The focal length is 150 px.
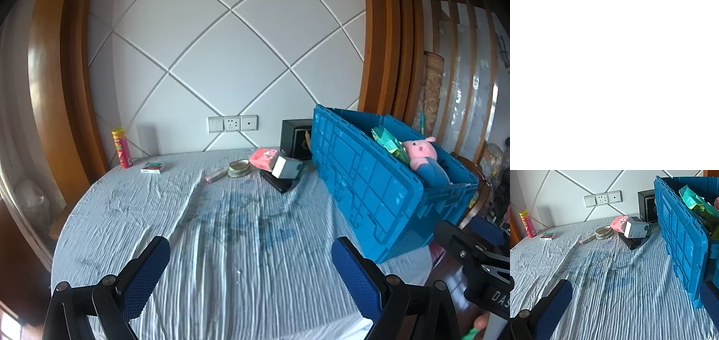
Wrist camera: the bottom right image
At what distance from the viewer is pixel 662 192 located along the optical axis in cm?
48.1

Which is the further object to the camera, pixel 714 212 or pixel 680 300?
pixel 680 300

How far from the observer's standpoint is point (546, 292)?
0.58 meters

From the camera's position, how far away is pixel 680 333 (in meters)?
0.37

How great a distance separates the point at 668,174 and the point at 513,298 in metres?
1.11

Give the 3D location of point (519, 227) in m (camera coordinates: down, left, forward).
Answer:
(-0.191, 0.771, 1.047)

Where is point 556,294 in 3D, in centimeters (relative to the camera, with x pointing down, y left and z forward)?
(2.7, 4.0, 9.8)

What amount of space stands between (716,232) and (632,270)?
0.36m

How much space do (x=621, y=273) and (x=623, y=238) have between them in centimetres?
21.1

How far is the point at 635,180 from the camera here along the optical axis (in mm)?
876

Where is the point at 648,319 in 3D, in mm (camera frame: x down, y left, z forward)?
(197, -97, 428)

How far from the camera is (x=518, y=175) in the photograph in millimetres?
816

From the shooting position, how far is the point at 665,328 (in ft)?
1.29

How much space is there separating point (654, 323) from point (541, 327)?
0.41 m

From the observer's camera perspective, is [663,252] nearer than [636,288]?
No

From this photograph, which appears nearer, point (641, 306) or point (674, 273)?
point (641, 306)

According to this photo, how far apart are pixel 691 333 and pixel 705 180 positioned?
0.68 meters

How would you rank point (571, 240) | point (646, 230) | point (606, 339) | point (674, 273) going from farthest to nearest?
1. point (571, 240)
2. point (646, 230)
3. point (674, 273)
4. point (606, 339)

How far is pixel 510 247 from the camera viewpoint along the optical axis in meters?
1.02

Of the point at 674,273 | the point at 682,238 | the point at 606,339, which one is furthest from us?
the point at 674,273

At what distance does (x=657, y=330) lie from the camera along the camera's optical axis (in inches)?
15.46

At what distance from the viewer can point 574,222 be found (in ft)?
3.45

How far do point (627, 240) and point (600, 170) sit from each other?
48.3cm
